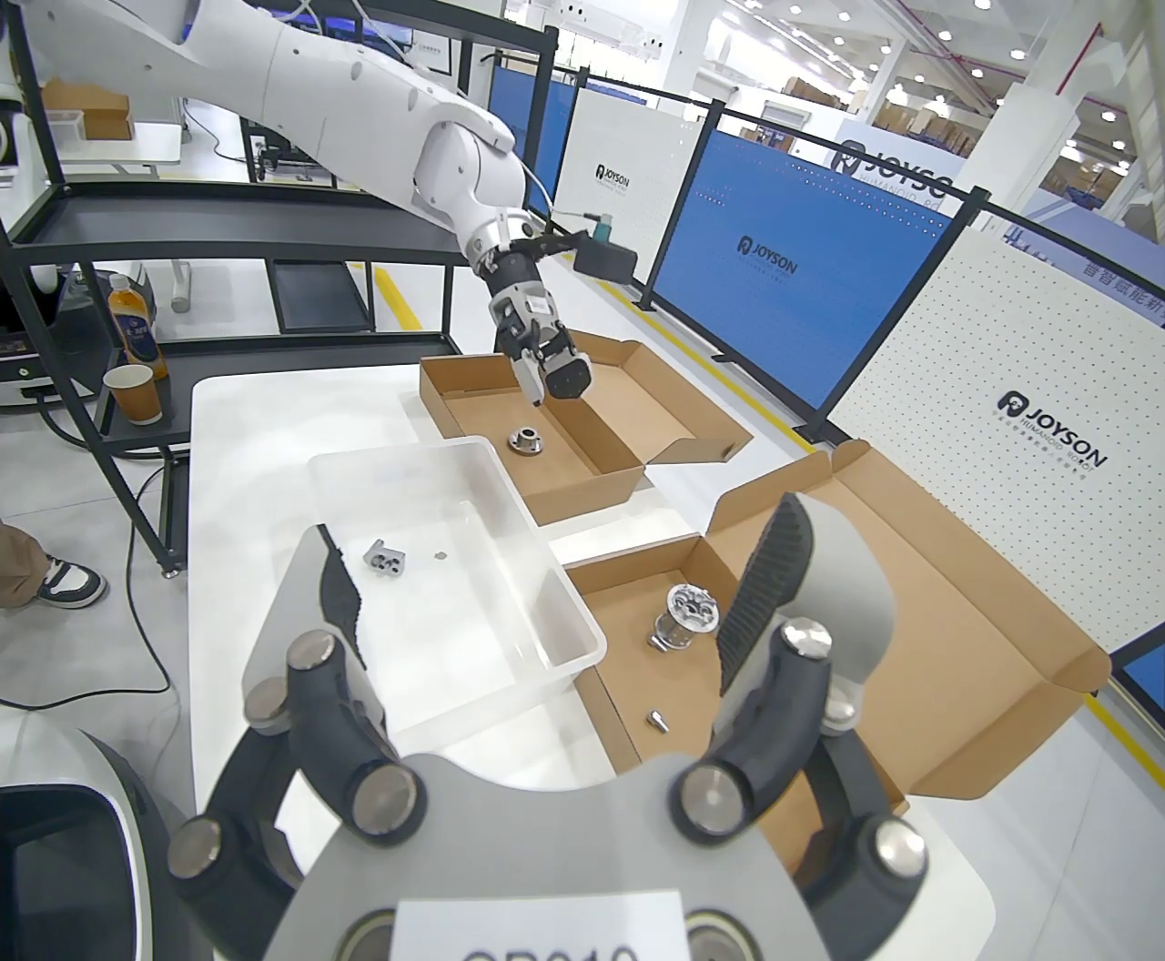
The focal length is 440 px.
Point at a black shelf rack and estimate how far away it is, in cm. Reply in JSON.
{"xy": [229, 208], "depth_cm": 72.7}
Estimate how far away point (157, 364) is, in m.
0.865
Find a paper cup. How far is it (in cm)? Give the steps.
Location: (128, 391)
Edge pixels: (125, 365), (140, 424)
Size in the image = √((140 - 125)² + (424 - 365)²) = 61 px
Actual size ≈ 11.2 cm
Depth = focal length · actual size / size in the image = 440 · 11.2 / 61 = 80.8 cm
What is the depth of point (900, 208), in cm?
158.9
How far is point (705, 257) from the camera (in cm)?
233.6
